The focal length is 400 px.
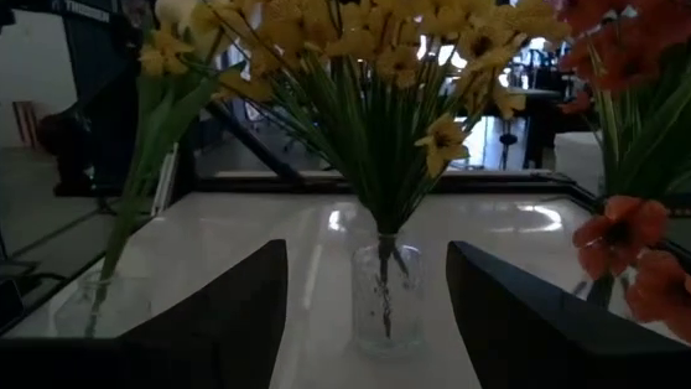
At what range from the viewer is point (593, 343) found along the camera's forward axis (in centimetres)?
5.8

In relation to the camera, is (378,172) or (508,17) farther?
(378,172)

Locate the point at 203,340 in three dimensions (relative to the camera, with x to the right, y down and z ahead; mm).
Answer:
(-20, 21, 56)

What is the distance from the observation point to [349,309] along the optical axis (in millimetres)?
413

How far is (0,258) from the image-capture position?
2.221 m

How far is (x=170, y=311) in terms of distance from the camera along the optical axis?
6.5 centimetres

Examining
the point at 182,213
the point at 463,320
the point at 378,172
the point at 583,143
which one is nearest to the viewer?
the point at 463,320

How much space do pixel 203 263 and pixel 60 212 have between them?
308.0cm

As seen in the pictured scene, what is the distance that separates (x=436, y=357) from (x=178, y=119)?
11.30 inches

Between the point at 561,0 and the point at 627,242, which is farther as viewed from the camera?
the point at 561,0

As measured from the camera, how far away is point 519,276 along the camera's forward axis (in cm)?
8.3

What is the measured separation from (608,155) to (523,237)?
12.41 inches

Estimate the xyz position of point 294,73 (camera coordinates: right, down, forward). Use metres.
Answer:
(-0.035, -0.082, 0.268)

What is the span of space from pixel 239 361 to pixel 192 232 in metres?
0.572

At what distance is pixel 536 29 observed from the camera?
220 millimetres

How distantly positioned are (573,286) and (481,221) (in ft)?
0.634

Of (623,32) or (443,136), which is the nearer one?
(623,32)

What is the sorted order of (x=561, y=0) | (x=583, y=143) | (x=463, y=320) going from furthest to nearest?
1. (x=583, y=143)
2. (x=561, y=0)
3. (x=463, y=320)

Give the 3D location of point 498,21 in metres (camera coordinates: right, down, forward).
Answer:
(0.088, -0.100, 0.229)

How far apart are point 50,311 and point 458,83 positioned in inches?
17.76

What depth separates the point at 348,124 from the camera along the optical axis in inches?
10.94

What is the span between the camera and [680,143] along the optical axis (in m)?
0.242

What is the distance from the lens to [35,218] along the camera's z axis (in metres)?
2.788
